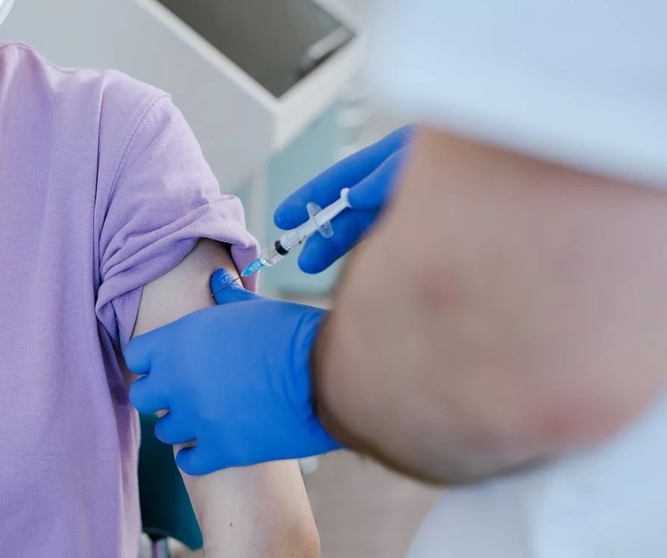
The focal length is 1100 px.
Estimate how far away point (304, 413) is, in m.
0.617
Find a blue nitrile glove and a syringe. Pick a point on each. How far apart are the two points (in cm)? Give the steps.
Blue nitrile glove: at (232, 382), depth ~ 63.3 cm
Syringe: at (300, 233), depth ~ 71.5 cm
Offset in the image plane ~ 9.6 cm
Depth offset = 71.5 - 63.3 = 8.2 cm
Distance = sqrt(offset in the image plane**2 + depth offset**2) = sqrt(9.6**2 + 8.2**2) = 12.6 cm
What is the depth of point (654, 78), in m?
0.443
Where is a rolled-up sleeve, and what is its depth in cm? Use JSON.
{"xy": [160, 215], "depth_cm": 67.2}
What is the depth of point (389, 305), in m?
0.483
